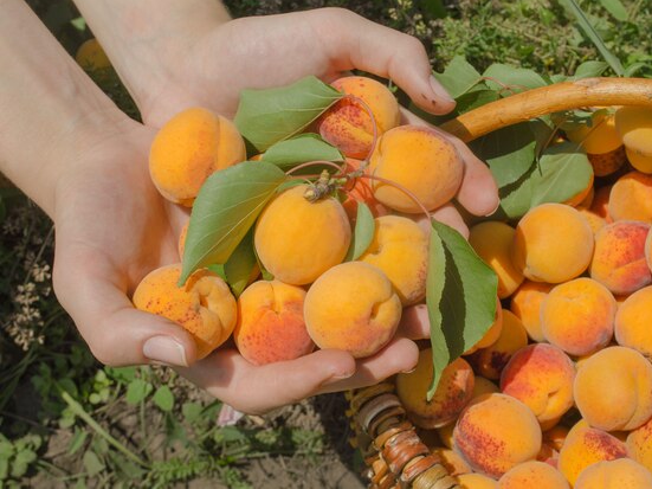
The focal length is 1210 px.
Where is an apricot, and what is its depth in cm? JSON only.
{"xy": [191, 304], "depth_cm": 48.5}
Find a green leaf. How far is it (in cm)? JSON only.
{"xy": [456, 297], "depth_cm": 49.9}
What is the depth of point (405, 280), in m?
0.498
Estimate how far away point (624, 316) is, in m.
0.548
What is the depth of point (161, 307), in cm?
48.4
